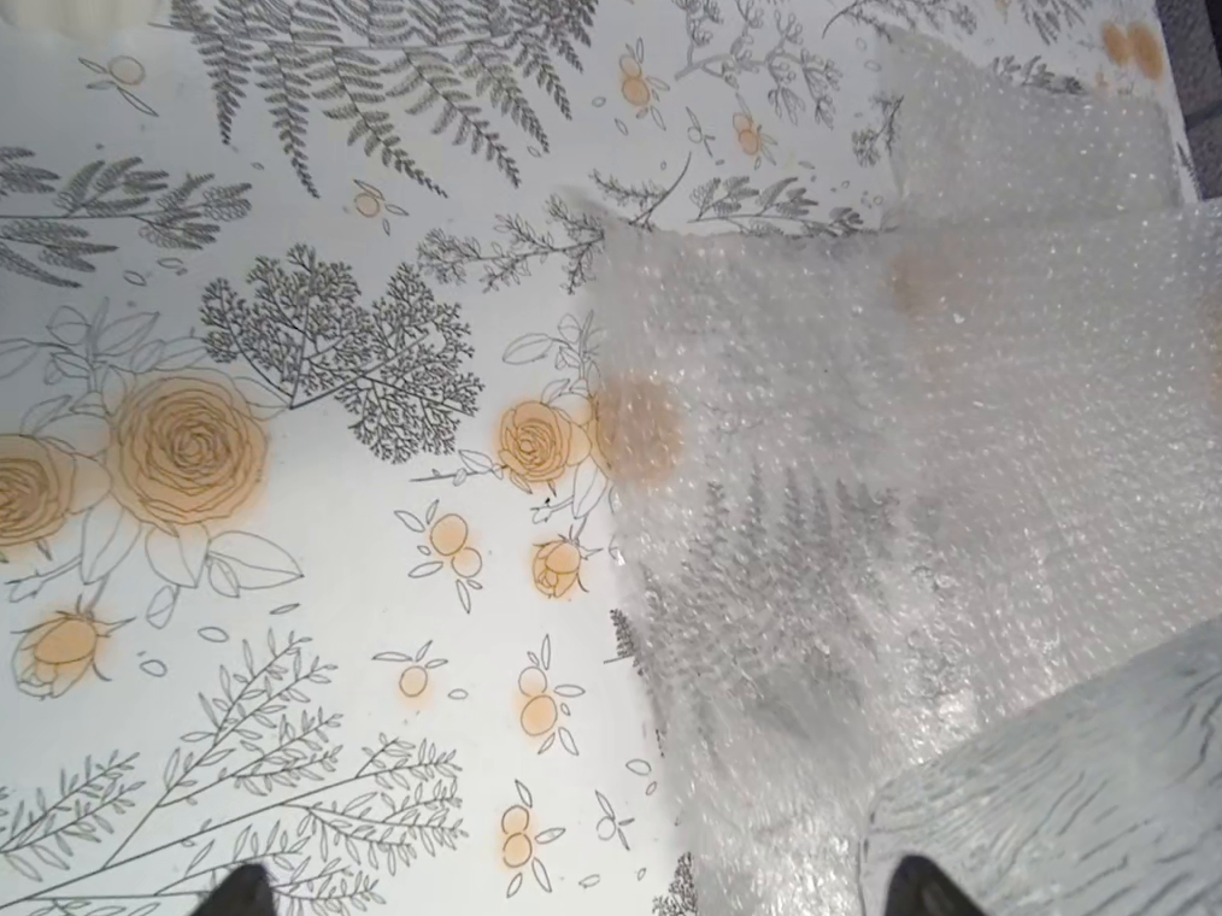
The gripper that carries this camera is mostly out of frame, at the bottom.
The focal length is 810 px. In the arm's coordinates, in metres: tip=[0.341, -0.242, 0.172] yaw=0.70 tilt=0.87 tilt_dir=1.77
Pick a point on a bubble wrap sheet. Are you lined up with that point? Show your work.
Bubble wrap sheet: pixel (949, 442)
Where the gripper would land if lowered straight down: (297, 767)
Gap right in the picture ≈ 0.272 m
Gap up in the picture ≈ 0.116 m
Picture right, in the arm's axes = (cos(yaw), sin(yaw)) = (cos(0.70), sin(0.70)) = (0.765, 0.644)
Picture up, in the arm's axes = (-sin(yaw), cos(yaw)) = (-0.644, 0.765)
Move = gap right * picture right + gap up * picture up = 0.272 * (0.765, 0.644) + 0.116 * (-0.644, 0.765) = (0.133, 0.264) m
New position = tip + move = (0.341, -0.242) + (0.133, 0.264) = (0.474, 0.022) m
Distance to move = sqrt(0.133^2 + 0.264^2) = 0.296 m
Lined up (within 0.02 m)? 0.296 >= 0.02, so no
